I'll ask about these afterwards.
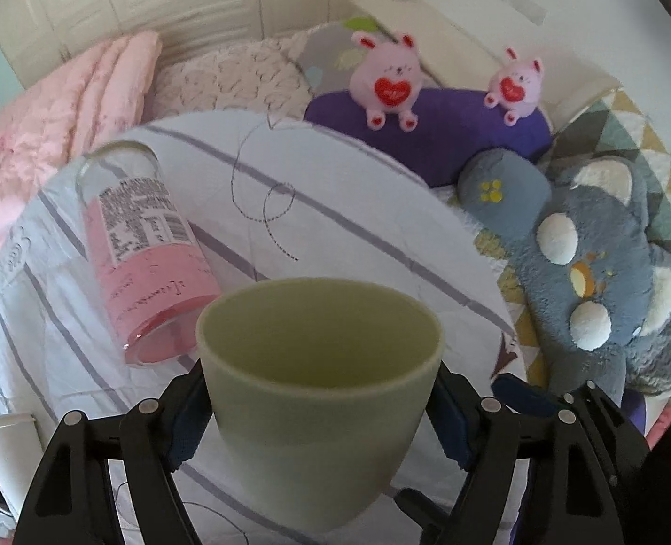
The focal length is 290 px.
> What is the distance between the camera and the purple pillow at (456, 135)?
About 18.3 in.
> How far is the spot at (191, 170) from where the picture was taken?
About 7.7 in.
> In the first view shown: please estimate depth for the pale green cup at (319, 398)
About 2.3 in.
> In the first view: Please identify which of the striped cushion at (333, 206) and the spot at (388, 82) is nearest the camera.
The striped cushion at (333, 206).
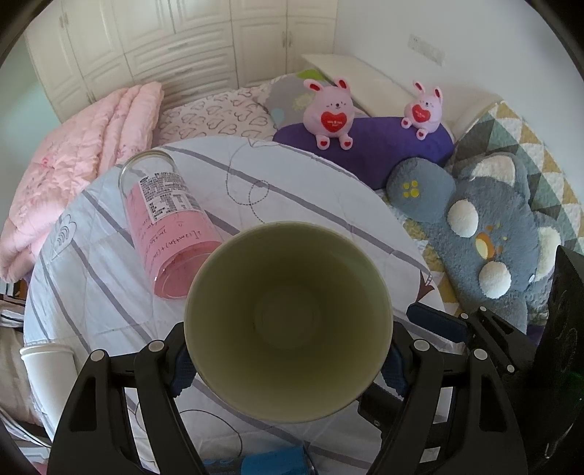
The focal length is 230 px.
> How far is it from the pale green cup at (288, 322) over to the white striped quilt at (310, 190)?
About 5.6 in.
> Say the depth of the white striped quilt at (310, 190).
About 8.9 in.
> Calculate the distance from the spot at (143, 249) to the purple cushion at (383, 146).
About 22.3 in.
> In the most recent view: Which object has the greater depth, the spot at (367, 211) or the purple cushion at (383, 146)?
The purple cushion at (383, 146).
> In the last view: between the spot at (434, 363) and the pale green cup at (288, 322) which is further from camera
The pale green cup at (288, 322).
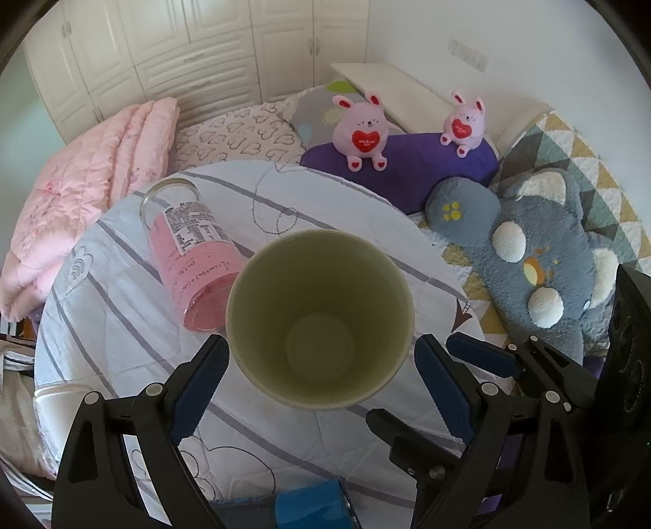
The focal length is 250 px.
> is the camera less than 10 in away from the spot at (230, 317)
Yes.
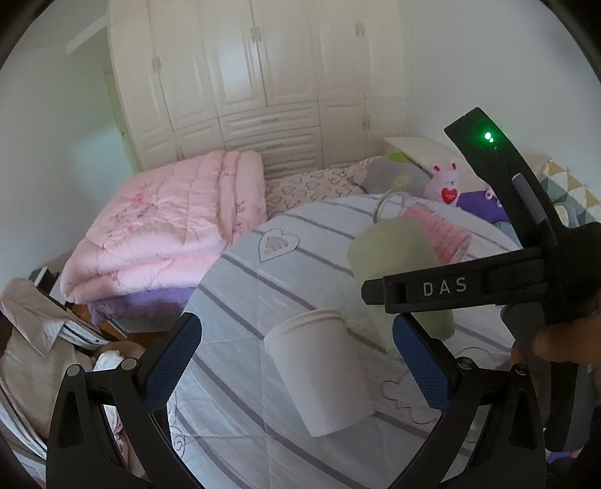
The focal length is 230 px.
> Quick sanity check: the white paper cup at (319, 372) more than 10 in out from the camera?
No.
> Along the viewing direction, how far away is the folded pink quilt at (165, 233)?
About 27.4 in.
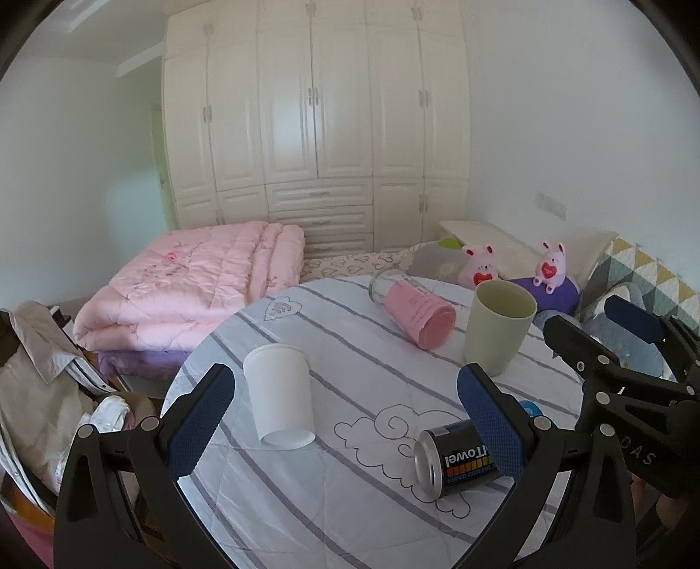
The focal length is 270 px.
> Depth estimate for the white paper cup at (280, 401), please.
About 8.8 in.
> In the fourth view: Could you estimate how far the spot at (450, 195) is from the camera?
About 21.4 in.
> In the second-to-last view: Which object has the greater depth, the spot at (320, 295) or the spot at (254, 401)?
The spot at (320, 295).
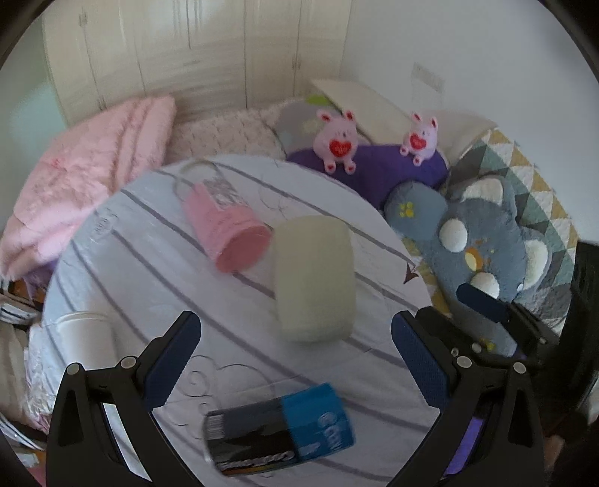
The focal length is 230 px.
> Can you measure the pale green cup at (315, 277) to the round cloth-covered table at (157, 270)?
About 7.4 in.
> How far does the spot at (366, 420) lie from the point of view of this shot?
About 6.7 in.
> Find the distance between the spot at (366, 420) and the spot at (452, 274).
About 21.9 in.
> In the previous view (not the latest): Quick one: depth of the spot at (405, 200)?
About 76.9 in.
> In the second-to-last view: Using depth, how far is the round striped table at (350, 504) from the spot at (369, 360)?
About 7.3 in.
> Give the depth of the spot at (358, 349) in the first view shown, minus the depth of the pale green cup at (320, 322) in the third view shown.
-3.1 in.
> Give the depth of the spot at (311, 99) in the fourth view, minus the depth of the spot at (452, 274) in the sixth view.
39.0 in.
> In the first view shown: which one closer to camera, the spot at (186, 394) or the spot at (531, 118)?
The spot at (186, 394).
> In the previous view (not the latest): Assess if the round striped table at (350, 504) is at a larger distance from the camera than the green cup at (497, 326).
No.
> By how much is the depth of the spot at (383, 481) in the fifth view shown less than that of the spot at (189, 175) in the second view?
1.7 in.
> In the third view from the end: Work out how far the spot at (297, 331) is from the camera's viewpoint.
About 6.5 in.
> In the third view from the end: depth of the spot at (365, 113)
About 64.6 in.
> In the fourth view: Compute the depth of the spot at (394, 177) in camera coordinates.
About 41.9 in.
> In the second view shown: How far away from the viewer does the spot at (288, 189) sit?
About 8.9 in.
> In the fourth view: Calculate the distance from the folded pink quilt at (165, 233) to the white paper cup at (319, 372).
About 28.5 in.
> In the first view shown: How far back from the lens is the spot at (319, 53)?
About 30.6 in.
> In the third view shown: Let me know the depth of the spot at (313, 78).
About 56.6 in.
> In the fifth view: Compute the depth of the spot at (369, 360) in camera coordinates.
About 13.1 in.
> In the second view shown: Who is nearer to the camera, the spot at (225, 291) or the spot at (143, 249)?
The spot at (225, 291).
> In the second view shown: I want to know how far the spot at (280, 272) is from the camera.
About 4.5 in.
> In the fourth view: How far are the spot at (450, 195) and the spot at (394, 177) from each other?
About 22.2 in.
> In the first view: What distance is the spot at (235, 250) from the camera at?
About 7.0 in.
